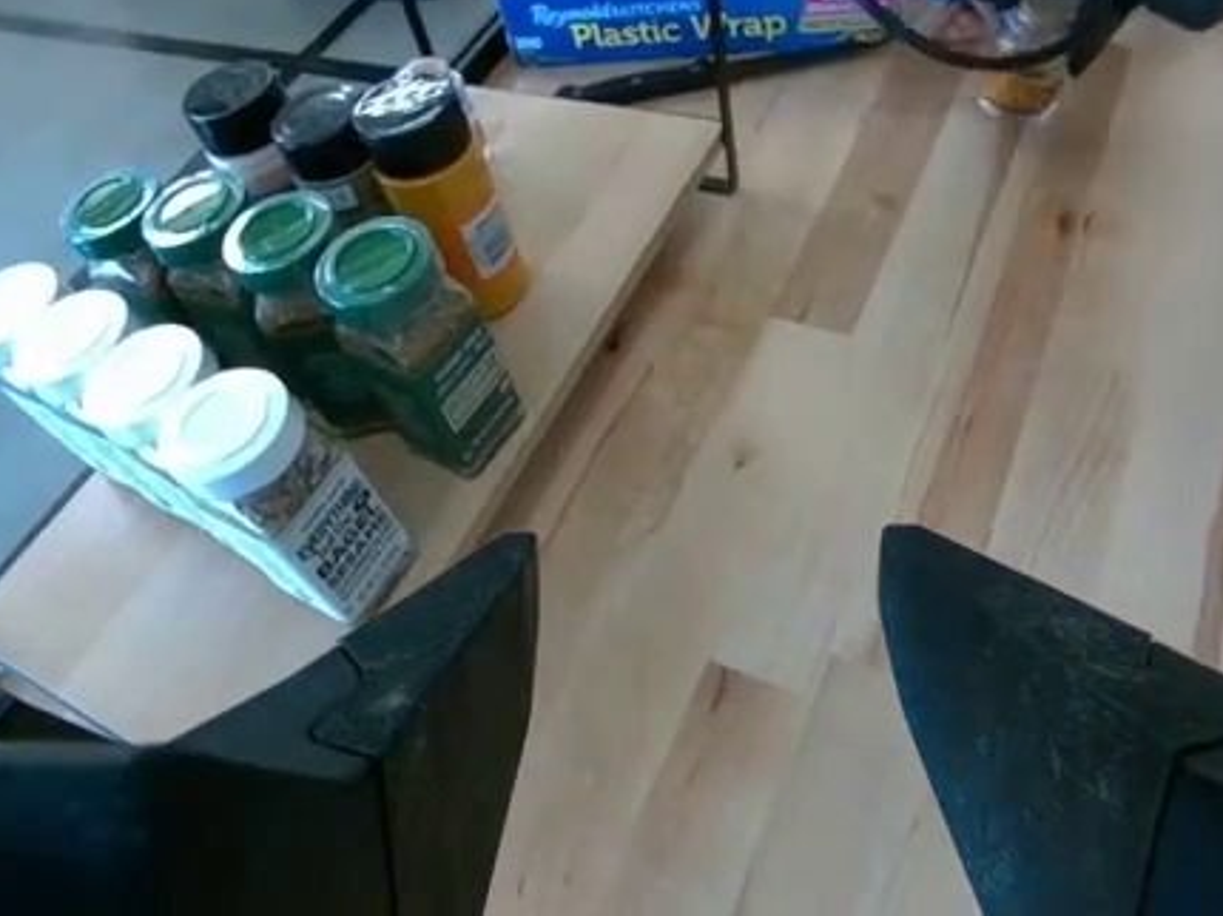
To fit around the black lid at [231, 95], the fingers should spread 4.2 cm.
From the viewpoint of this photo, the black-lidded jar at [314, 123] is 39.3 cm away.
